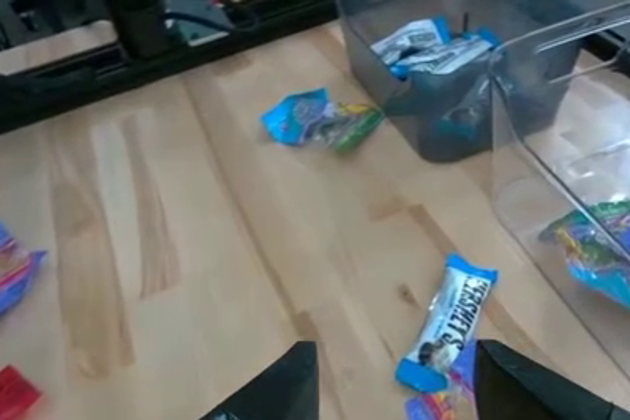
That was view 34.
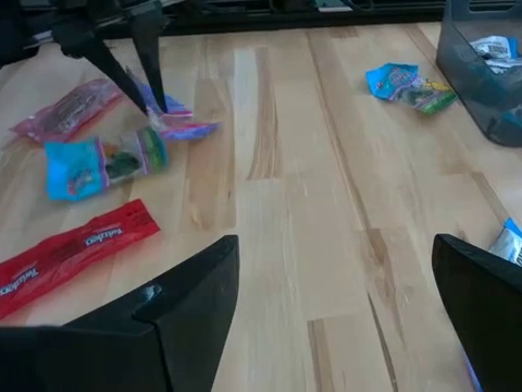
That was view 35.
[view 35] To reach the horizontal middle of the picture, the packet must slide right.
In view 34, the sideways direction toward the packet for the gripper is right.
